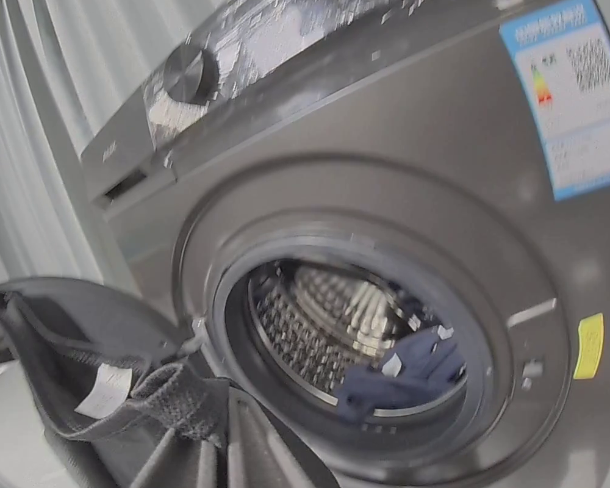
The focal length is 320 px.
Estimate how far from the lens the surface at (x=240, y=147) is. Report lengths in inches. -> Its depth is about 10.8 in.
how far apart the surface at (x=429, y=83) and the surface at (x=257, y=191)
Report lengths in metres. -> Approximately 0.175 m.
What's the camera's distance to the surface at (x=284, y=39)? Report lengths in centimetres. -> Around 21.3 cm.
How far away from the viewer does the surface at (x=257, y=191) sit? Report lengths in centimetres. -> Maybe 30.0 cm.
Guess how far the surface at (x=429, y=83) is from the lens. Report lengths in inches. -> Looks like 7.7 in.
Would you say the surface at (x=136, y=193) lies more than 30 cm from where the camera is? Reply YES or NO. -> YES
